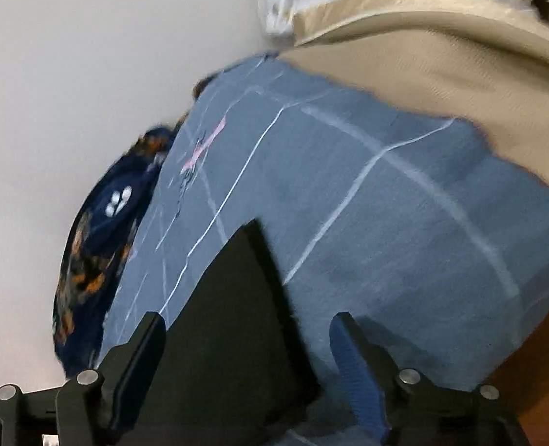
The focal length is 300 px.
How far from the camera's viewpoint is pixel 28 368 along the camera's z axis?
83.5cm

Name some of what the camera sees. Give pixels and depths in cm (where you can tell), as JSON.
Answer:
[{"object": "sheet", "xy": [418, 224], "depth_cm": 11.5}, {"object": "pants", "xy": [237, 293]}]

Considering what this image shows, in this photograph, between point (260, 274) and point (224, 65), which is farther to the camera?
point (224, 65)

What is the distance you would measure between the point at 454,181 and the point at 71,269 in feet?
2.496

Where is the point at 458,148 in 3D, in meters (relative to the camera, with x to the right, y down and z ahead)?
(0.089, -0.037, 0.123)

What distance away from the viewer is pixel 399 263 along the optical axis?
11.5 centimetres

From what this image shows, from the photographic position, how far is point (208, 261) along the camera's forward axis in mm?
258

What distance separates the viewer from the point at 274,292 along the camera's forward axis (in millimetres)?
166

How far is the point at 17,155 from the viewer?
1.811 ft

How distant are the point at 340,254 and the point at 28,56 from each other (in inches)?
31.94

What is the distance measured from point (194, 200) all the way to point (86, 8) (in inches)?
23.69

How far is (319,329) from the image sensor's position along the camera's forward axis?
0.134 m

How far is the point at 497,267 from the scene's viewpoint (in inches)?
3.73

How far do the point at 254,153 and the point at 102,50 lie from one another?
58.4 cm

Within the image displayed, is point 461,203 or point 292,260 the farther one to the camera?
point 292,260

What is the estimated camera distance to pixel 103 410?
58 mm

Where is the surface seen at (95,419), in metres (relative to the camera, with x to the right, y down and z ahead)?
(-0.044, 0.050, 0.054)
